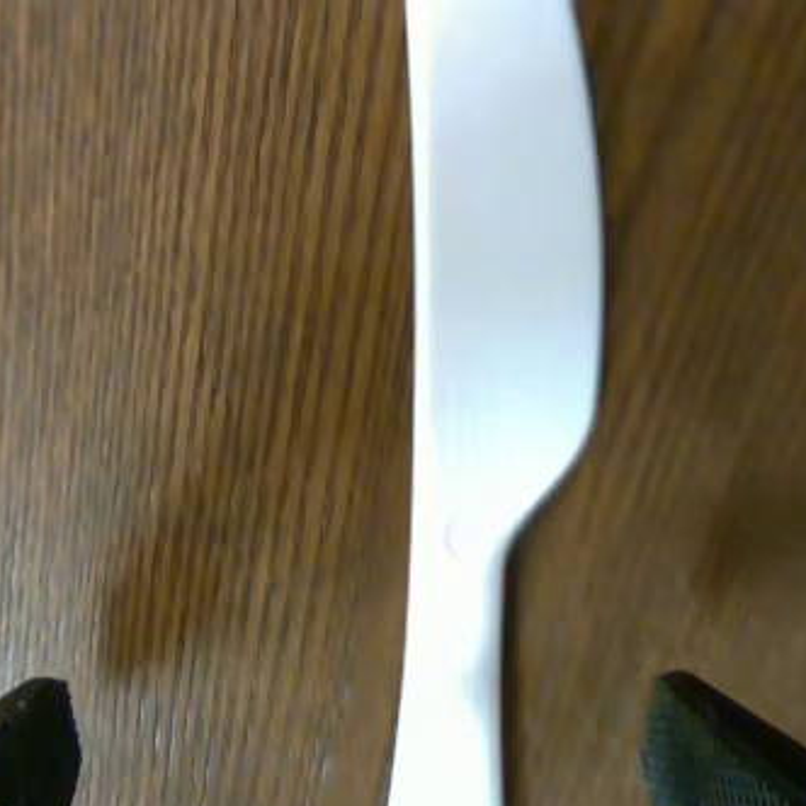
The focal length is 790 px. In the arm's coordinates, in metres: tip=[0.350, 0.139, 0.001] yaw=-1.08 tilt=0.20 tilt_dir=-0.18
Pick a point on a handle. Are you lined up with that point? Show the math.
Handle: at (447, 792)
Where the gripper would land: (347, 657)
Error right in the image: about 0.015 m
Error up in the image: about -0.024 m
Image right, in the arm's axes = (cos(yaw), sin(yaw)) = (cos(-1.08), sin(-1.08)) = (0.471, -0.882)
Image up, in the arm's axes = (-sin(yaw), cos(yaw)) = (0.882, 0.471)
Move = error right * image right + error up * image up = 0.015 * (0.471, -0.882) + (-0.024) * (0.882, 0.471) = (-0.014, -0.025) m
New position = tip + move = (0.350, 0.139) + (-0.014, -0.025) = (0.336, 0.114) m
Length of the move = sqrt((-0.014)^2 + (-0.025)^2) = 0.029 m
Lined up (within 0.02 m)? 0.029 >= 0.02, so no
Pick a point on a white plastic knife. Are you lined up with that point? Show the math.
White plastic knife: at (506, 205)
Where the gripper would land: (347, 657)
Error right in the image: about 0.018 m
Error up in the image: about 0.059 m
Image right, in the arm's axes = (cos(yaw), sin(yaw)) = (cos(-1.08), sin(-1.08)) = (0.471, -0.882)
Image up, in the arm's axes = (-sin(yaw), cos(yaw)) = (0.882, 0.471)
Move = error right * image right + error up * image up = 0.018 * (0.471, -0.882) + 0.059 * (0.882, 0.471) = (0.061, 0.012) m
New position = tip + move = (0.350, 0.139) + (0.061, 0.012) = (0.411, 0.151) m
Length of the move = sqrt(0.061^2 + 0.012^2) = 0.062 m
Lined up (within 0.02 m)? 0.062 >= 0.02, so no
